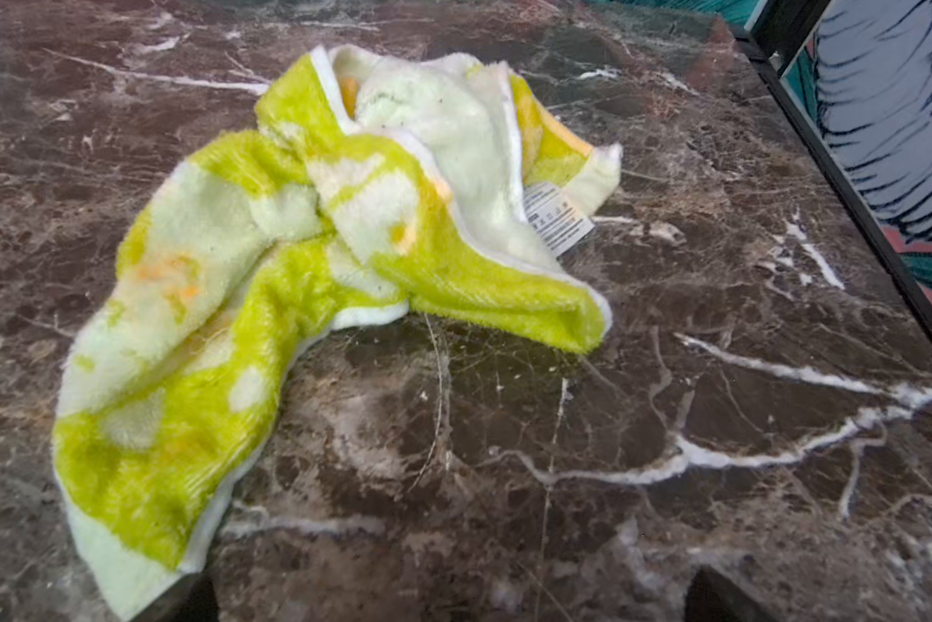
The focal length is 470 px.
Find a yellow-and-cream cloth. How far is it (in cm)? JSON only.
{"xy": [343, 216], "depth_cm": 15.9}
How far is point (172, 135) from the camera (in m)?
0.227
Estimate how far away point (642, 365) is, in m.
0.183
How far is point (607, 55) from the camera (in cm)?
30.4
